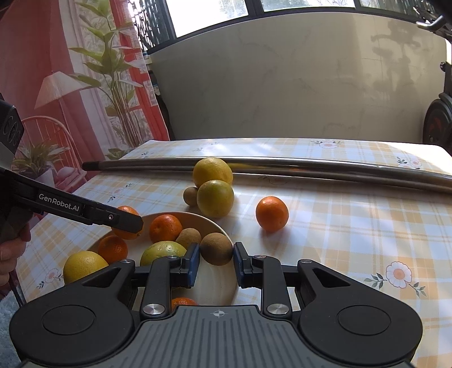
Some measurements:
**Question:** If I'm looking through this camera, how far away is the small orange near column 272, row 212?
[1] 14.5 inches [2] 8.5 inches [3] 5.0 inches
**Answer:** 2

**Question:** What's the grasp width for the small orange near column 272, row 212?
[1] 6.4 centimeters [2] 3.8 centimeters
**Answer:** 2

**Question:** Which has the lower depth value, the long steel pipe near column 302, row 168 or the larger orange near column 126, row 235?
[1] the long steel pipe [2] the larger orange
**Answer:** 2

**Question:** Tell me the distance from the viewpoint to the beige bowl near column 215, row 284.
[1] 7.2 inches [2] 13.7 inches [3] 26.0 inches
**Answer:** 1

